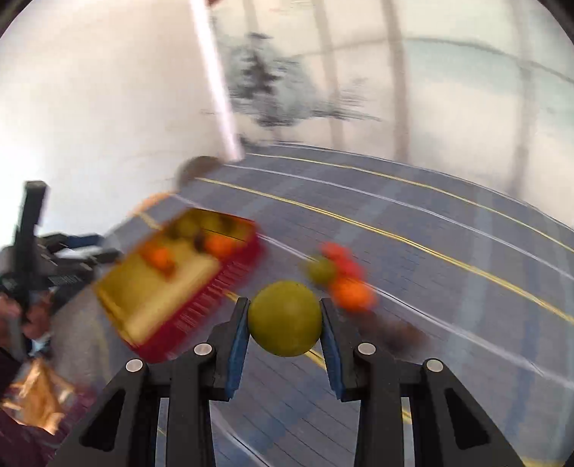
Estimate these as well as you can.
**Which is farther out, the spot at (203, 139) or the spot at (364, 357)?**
The spot at (203, 139)

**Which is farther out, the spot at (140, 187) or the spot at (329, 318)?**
The spot at (140, 187)

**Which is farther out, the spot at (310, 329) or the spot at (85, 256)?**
The spot at (85, 256)

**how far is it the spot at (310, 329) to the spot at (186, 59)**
207.5 cm

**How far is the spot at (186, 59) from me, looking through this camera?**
135.6 cm

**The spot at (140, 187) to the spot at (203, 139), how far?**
65.3 cm

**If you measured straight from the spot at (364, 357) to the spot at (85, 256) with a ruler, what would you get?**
29.8 cm

